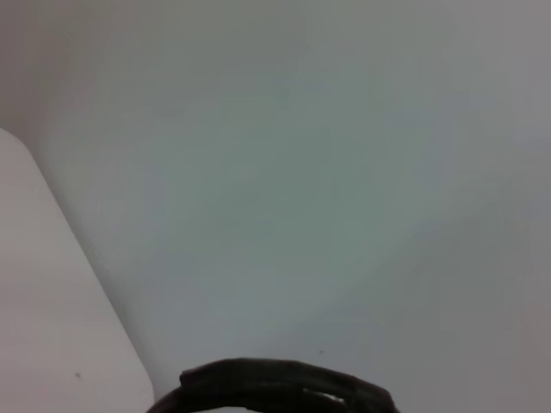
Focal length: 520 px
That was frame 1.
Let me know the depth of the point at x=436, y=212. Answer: 45.2 cm.
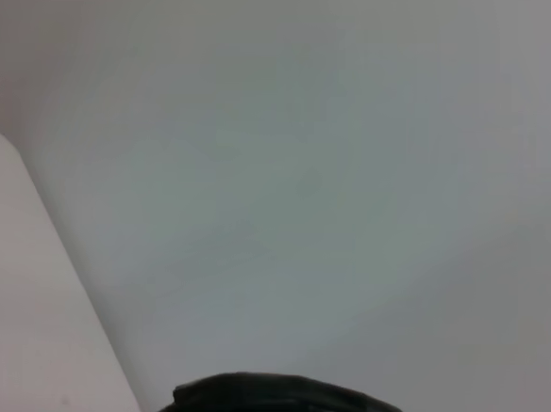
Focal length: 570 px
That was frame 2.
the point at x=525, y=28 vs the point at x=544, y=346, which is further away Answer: The point at x=525, y=28.
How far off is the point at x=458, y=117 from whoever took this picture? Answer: 49.0 cm.
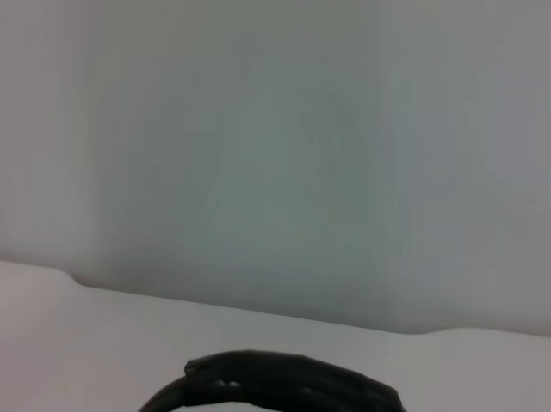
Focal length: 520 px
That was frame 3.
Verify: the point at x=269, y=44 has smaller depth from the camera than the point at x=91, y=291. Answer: Yes.
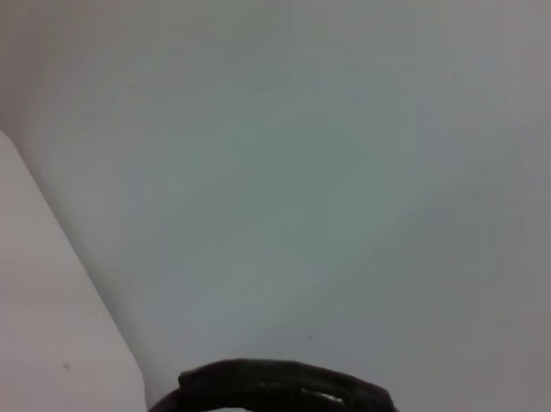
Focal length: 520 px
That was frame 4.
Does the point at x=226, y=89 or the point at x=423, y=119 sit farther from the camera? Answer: The point at x=226, y=89.
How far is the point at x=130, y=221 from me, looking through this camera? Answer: 57.4 cm.
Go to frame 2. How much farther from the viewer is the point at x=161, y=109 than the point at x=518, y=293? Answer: 19.9 cm.
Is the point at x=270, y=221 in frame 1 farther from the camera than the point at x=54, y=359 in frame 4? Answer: Yes.
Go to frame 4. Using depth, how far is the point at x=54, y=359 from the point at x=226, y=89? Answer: 31.0 cm.
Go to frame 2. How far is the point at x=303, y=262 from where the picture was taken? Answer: 51.0 cm.
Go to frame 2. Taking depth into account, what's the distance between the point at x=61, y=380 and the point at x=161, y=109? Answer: 30.6 cm.
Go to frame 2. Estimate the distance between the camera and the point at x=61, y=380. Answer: 44.7 cm.
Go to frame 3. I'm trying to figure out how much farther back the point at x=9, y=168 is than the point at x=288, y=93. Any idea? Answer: 11.2 cm.
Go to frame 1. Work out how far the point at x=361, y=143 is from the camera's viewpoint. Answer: 49.6 cm.
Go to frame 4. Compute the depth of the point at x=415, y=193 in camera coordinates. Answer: 45.4 cm.
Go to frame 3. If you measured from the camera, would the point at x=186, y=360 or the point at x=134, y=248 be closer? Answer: The point at x=186, y=360.
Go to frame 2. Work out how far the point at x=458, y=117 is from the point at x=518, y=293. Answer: 15.7 cm.
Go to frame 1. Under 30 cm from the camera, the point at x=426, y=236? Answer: No.
